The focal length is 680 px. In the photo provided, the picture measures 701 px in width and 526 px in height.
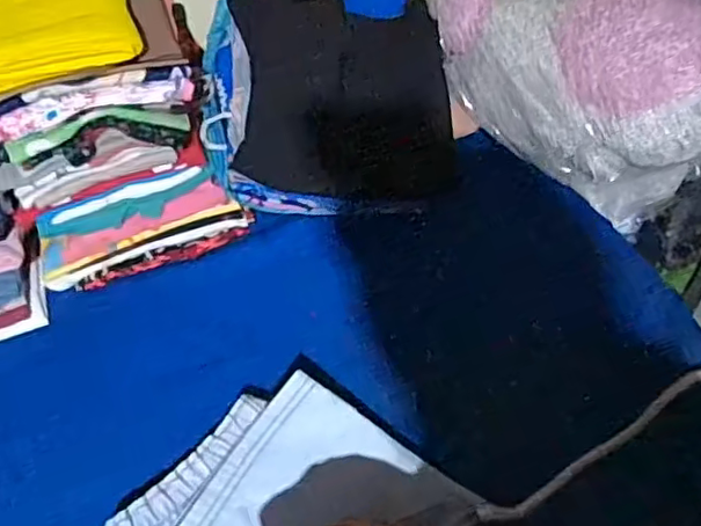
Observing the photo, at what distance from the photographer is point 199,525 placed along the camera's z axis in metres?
0.519

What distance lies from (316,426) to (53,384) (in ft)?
0.874

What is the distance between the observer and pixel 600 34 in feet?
2.013

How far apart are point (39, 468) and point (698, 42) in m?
0.688

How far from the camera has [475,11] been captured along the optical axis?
708mm

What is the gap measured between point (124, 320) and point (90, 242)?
8.4cm

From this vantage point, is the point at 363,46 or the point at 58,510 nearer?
the point at 58,510

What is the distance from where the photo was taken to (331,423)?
0.566 m

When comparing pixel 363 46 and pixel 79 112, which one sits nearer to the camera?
pixel 79 112

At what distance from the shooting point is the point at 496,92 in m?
0.722

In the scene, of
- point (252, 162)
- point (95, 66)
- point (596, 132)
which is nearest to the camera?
point (95, 66)

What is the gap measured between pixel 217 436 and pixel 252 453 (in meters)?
0.039

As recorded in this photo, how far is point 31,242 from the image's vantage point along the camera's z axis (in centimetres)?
66.4

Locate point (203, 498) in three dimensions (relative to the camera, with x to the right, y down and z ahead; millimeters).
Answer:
(-111, 179, 532)

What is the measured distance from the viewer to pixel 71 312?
687mm

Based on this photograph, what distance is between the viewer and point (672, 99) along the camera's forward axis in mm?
583

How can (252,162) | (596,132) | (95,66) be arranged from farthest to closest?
(252,162) → (596,132) → (95,66)

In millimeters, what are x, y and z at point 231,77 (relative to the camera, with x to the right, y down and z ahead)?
(-124, -198, 714)

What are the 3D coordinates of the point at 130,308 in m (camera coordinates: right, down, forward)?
(-0.220, 0.044, 0.696)

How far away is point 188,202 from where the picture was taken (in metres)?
0.677

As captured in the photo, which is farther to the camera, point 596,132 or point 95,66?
point 596,132

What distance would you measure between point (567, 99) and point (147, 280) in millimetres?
461

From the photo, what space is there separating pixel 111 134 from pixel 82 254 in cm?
13.1
